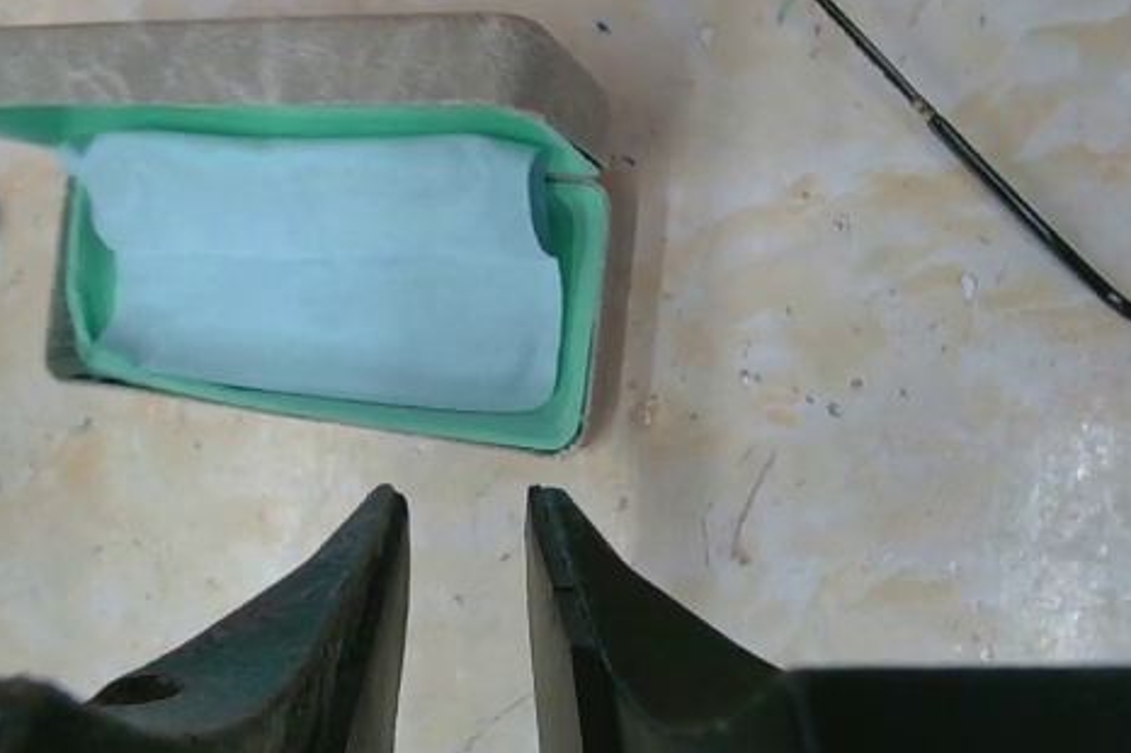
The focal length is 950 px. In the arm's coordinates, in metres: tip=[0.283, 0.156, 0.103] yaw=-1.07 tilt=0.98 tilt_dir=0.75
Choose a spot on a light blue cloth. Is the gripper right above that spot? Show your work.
Light blue cloth: pixel (379, 270)
Spot straight below the gripper: (603, 480)
Error right in the image ≈ -0.058 m
Error up in the image ≈ 0.053 m
Image right, in the arm's axes = (cos(yaw), sin(yaw)) = (cos(-1.07), sin(-1.07)) = (0.480, -0.877)
Image up, in the arm's axes = (-sin(yaw), cos(yaw)) = (0.877, 0.480)
Move = error right × image right + error up × image up = -0.058 × (0.480, -0.877) + 0.053 × (0.877, 0.480) = (0.019, 0.076) m
Goal = tip + move = (0.283, 0.156) + (0.019, 0.076) = (0.302, 0.232) m
Length of the move = √(0.019² + 0.076²) = 0.078 m
Lined up (within 0.02 m)? 0.078 ≥ 0.02, so no
